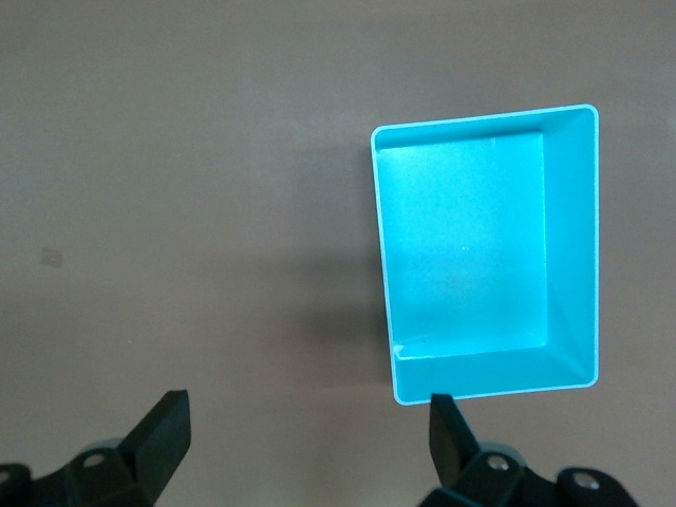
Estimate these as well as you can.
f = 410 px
**The point at [406, 470] closer than 30 cm to the lens? (yes/no)**
No.

**The point at [101, 348] is how far from the camera, in cm? Digits only.**
57.9

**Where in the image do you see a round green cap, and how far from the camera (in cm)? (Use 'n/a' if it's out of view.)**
n/a

**Point to a blue box, then give the depth in cm. (Use 'n/a' if it's out of view.)**
[570, 243], 49.3 cm

